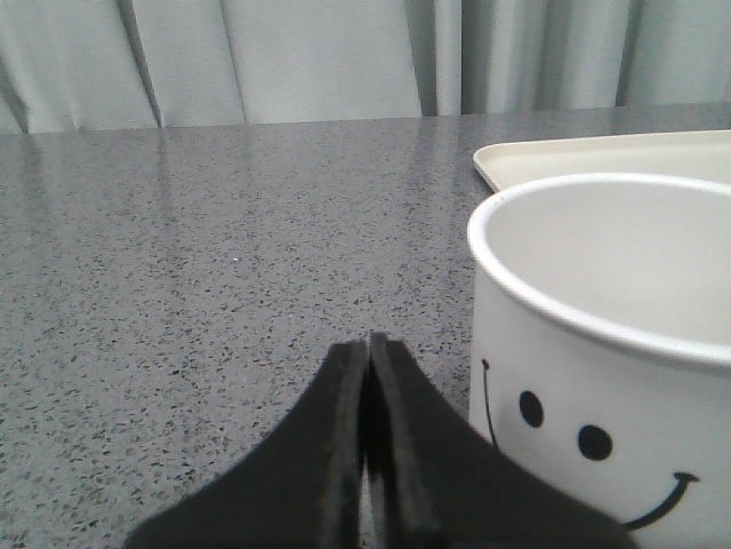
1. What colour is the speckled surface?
The speckled surface is grey.
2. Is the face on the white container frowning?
No, the face on the white container has a smiling mouth.
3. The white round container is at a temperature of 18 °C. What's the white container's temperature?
The white container is at 18 °C.
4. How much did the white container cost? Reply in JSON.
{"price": null, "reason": "can't tell from the photo"}
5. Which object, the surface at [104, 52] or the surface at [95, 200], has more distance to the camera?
The surface at [104, 52].
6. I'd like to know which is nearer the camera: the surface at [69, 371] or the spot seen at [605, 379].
The spot seen at [605, 379].
